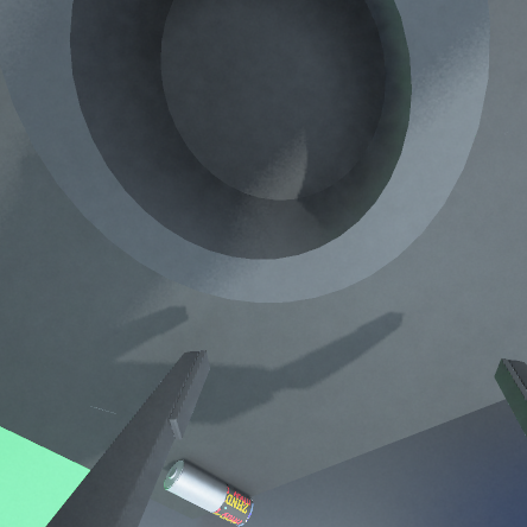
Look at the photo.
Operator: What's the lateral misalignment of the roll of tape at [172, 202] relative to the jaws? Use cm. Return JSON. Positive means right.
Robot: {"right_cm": -5.6}
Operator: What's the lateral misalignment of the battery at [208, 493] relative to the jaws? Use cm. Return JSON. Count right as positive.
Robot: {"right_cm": -9.1}
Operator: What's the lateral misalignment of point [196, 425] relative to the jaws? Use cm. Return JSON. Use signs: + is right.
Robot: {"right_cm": -9.3}
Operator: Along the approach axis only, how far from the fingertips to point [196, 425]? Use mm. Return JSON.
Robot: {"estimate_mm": 59}
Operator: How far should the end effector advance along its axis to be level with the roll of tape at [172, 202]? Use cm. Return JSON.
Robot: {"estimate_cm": 1.5}
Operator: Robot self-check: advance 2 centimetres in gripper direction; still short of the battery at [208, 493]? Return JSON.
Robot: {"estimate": true}
